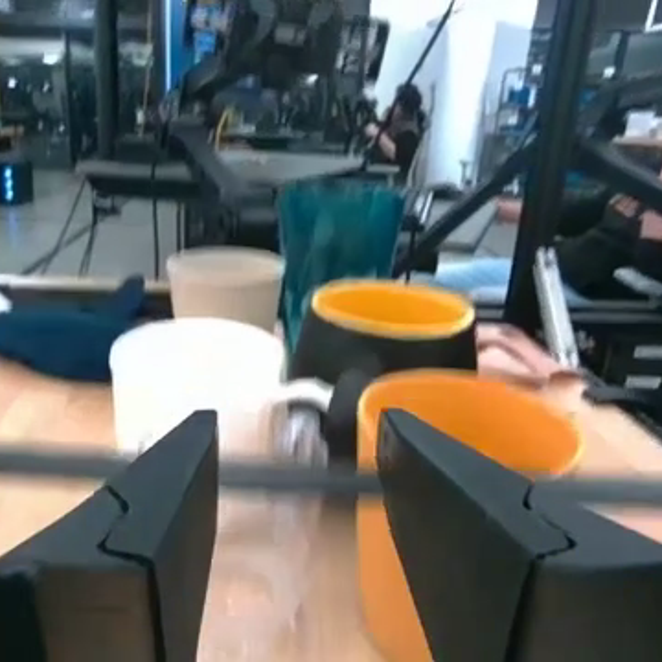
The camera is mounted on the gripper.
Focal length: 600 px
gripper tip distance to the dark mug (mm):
198
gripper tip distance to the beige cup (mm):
311
